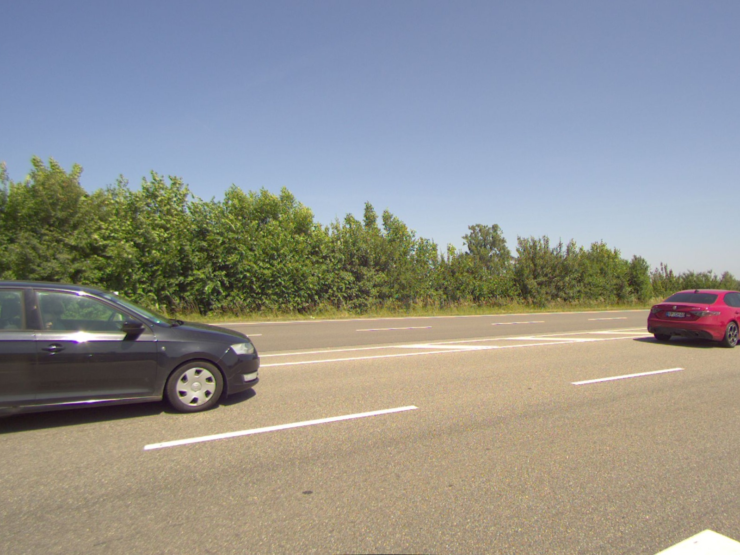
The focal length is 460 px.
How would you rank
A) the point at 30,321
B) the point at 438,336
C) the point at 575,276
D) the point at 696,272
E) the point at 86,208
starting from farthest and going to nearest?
the point at 696,272
the point at 575,276
the point at 86,208
the point at 438,336
the point at 30,321

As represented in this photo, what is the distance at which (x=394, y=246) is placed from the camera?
2492 centimetres

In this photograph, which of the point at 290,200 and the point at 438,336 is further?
the point at 290,200

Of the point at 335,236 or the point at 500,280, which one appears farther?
the point at 500,280

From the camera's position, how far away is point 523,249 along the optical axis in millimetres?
29204

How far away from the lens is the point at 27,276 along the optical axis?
663 inches

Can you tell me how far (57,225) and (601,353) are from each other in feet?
62.1

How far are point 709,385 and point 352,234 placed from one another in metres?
18.6

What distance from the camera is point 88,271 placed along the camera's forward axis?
1782 centimetres

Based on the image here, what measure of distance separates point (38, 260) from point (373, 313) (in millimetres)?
12605

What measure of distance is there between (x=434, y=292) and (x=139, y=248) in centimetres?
1508

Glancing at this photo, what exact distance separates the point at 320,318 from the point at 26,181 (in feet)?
40.3

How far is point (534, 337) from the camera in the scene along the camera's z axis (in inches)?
482

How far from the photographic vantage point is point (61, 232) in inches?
697

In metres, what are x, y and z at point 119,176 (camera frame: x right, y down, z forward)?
(-10.93, -4.25, 20.44)

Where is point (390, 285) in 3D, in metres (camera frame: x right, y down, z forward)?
(1.14, 0.42, 25.15)

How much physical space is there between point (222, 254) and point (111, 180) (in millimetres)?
6346

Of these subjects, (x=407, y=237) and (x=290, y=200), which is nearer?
(x=290, y=200)

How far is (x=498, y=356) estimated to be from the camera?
893 cm

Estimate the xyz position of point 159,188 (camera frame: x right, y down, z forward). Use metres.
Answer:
(-8.75, -3.55, 19.38)

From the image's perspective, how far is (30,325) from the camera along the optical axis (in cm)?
451

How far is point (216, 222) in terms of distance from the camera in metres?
20.1

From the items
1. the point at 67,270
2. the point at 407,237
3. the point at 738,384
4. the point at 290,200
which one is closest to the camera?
the point at 738,384
